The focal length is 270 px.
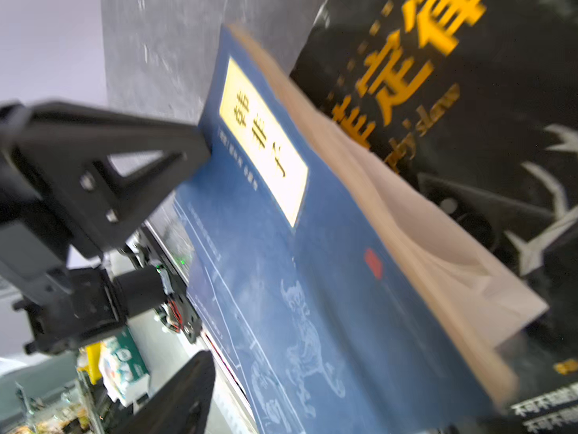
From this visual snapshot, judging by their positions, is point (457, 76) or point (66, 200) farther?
point (66, 200)

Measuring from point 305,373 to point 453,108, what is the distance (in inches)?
5.29

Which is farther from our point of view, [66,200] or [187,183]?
[187,183]

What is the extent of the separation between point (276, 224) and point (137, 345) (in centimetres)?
71.4

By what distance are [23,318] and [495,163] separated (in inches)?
17.48

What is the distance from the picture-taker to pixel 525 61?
0.258ft

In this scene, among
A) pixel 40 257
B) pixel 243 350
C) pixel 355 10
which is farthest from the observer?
pixel 243 350

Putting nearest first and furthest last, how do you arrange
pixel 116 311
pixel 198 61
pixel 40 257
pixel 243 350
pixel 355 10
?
1. pixel 355 10
2. pixel 40 257
3. pixel 243 350
4. pixel 198 61
5. pixel 116 311

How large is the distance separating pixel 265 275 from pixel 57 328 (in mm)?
303

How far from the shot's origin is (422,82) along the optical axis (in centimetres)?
9.9

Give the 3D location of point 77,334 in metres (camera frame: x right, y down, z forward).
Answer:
(-0.236, 0.124, 0.329)

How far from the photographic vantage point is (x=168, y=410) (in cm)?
7.8

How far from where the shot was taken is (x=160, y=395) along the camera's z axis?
0.08 metres

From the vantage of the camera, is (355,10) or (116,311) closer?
(355,10)

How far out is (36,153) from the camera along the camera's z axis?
129 mm

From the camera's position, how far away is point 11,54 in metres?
0.43

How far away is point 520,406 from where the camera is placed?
0.305 ft

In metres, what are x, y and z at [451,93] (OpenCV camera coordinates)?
(0.061, -0.044, 0.093)

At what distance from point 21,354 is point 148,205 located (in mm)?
281

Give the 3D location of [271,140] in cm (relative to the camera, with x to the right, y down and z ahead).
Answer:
(-0.8, -3.4, 12.7)

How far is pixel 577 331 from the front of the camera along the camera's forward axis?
0.08 metres

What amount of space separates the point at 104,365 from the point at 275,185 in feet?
2.48

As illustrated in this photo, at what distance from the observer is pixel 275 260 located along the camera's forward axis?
144 millimetres
